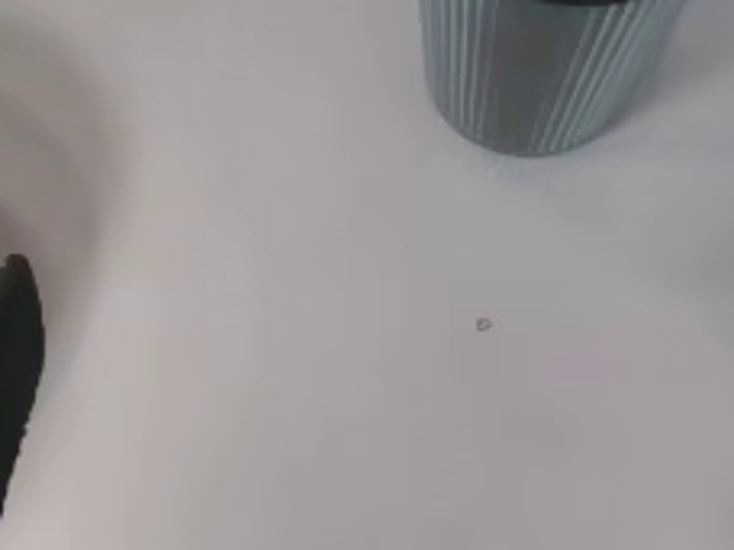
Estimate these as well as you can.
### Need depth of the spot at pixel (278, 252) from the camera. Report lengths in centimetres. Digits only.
36.1

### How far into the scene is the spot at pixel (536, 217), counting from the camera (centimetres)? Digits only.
36.3

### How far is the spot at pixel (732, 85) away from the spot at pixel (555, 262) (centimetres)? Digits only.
9.2

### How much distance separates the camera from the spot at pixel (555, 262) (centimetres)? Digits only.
35.9

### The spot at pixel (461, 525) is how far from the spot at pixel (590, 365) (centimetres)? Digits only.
6.8

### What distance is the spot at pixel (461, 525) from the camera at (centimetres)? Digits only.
33.3

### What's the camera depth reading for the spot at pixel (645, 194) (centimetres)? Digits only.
36.5

